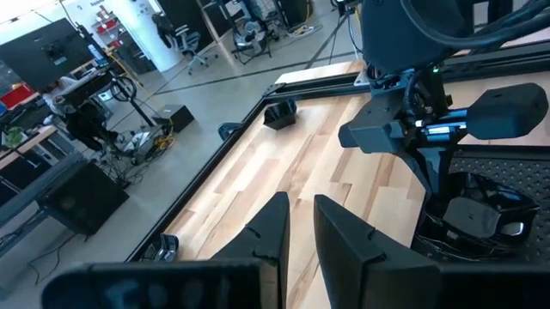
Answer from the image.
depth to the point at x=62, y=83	2.8 m.
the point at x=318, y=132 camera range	0.6 m.
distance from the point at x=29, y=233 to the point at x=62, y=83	1.7 m.
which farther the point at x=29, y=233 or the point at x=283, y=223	The point at x=29, y=233.
